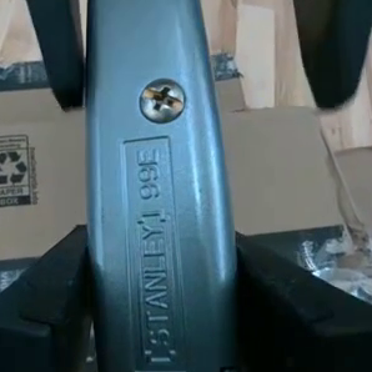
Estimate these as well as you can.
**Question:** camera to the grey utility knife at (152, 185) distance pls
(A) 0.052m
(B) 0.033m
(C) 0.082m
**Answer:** (C)

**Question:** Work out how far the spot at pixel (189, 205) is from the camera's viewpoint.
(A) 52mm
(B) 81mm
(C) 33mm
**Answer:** (B)

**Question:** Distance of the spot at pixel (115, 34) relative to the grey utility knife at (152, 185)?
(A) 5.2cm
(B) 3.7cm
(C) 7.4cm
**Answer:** (B)

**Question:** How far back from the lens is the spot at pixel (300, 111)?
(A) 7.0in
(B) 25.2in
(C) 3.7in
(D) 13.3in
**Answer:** (D)

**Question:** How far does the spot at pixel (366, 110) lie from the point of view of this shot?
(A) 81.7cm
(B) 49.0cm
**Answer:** (B)

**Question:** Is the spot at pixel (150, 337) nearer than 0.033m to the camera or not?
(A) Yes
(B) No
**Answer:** (B)

